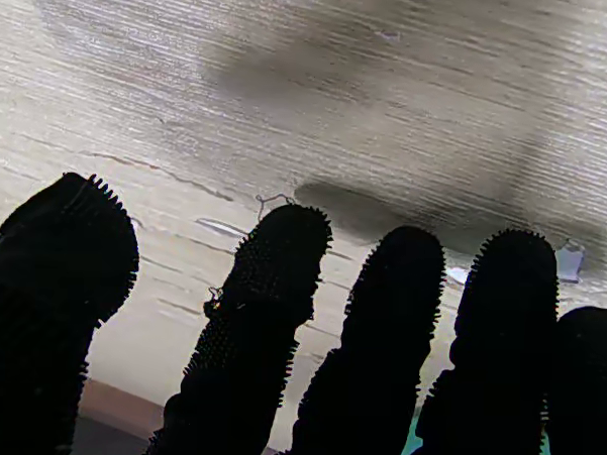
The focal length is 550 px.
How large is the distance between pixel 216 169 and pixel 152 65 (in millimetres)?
35

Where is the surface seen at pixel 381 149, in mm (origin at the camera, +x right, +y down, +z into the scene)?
(16, -16, 117)

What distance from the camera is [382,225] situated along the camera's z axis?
5.59 inches

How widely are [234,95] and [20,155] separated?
10.1 centimetres

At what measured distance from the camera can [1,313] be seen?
0.066 meters

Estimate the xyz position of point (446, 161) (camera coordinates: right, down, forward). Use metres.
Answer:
(0.029, -0.013, 0.113)

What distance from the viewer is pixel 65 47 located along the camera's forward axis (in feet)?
0.403

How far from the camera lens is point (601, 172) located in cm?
10.2

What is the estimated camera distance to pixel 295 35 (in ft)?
0.322

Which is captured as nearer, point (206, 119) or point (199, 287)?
point (206, 119)

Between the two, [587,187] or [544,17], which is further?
[587,187]

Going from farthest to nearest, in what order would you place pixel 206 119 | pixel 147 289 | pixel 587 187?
pixel 147 289 > pixel 206 119 > pixel 587 187

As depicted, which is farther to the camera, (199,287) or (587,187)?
(199,287)

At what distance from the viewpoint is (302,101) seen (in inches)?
4.41

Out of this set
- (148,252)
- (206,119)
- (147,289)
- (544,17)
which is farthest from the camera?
(147,289)

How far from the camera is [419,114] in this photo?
105 mm

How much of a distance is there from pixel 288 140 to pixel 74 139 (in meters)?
0.071

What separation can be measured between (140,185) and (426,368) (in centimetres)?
12.1

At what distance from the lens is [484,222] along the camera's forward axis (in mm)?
126

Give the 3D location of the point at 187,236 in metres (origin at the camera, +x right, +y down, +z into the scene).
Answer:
(-0.040, 0.003, 0.186)

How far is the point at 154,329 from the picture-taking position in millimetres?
304

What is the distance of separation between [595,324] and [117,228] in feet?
0.275

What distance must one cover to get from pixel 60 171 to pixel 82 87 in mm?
56
